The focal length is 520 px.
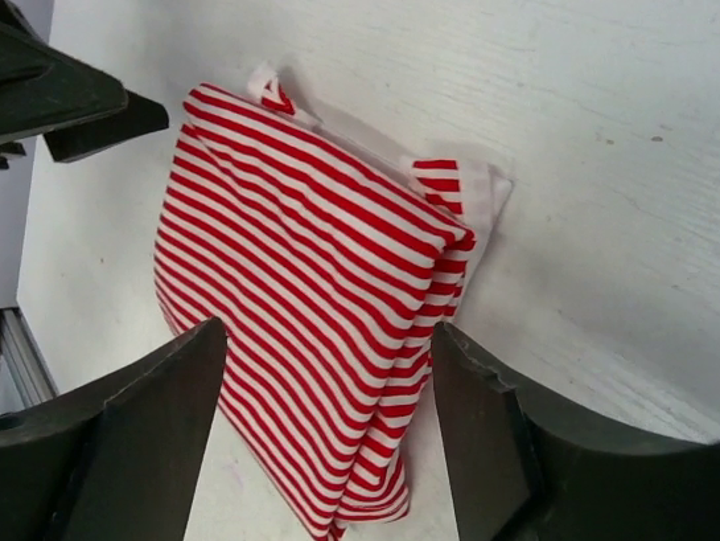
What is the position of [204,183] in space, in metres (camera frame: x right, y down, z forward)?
(-0.091, -0.051, 0.301)

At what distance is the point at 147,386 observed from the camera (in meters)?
0.09

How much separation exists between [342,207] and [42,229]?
1.852ft

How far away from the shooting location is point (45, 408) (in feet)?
0.26

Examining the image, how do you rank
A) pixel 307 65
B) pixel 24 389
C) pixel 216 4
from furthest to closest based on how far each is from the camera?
pixel 24 389
pixel 216 4
pixel 307 65

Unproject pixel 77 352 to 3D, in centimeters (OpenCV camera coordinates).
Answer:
(-31.4, 9.1, 56.4)

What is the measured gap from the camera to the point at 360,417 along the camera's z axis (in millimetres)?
228

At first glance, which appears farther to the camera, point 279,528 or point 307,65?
point 279,528

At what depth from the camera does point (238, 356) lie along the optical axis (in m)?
0.29

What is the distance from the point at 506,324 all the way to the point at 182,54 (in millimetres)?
318

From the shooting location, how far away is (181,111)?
391 mm

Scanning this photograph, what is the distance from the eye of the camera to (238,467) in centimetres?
35.4

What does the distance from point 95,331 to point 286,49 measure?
0.37 m

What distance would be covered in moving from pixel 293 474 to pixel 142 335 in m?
0.25

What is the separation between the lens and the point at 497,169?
217mm

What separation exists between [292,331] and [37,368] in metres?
0.58

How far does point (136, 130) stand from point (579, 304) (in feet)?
0.90

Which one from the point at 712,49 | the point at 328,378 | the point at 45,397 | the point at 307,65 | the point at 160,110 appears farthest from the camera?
the point at 45,397

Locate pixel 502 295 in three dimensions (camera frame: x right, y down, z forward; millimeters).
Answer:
(59, 10, 217)

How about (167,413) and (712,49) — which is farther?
(712,49)

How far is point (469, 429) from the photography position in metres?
0.10

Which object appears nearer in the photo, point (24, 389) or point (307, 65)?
point (307, 65)

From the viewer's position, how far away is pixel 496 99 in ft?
0.71
